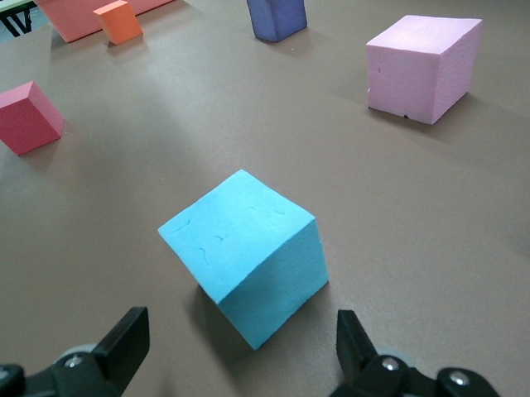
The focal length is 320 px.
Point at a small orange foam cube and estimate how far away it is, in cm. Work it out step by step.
Pixel: (117, 16)
Opposite edges: (103, 28), (134, 15)
Apparent span = √((134 − 103)² + (28 − 15)²) = 34 px
True span ≈ 6.8 cm
Distance from the camera = focal length × true span / apparent span = 320 × 6.8 / 34 = 64.0 cm
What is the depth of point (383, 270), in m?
0.189
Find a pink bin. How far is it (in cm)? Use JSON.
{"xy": [72, 16], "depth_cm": 74.5}
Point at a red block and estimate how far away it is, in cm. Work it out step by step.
Pixel: (31, 123)
Opposite edges: (14, 88), (39, 146)
Apparent span = √((39 − 14)² + (146 − 88)²) = 63 px
True span ≈ 7.6 cm
Distance from the camera = focal length × true span / apparent span = 320 × 7.6 / 63 = 38.6 cm
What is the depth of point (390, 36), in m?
0.258
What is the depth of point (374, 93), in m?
0.286
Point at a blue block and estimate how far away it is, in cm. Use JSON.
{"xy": [247, 243], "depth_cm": 14.5}
